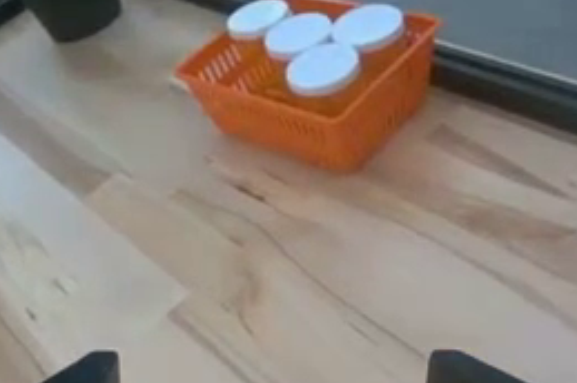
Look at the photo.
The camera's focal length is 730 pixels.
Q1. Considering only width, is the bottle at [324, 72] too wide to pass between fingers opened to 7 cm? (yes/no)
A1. no

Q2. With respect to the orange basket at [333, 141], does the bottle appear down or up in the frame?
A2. up

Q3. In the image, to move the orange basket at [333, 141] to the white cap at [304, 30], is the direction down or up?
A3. up

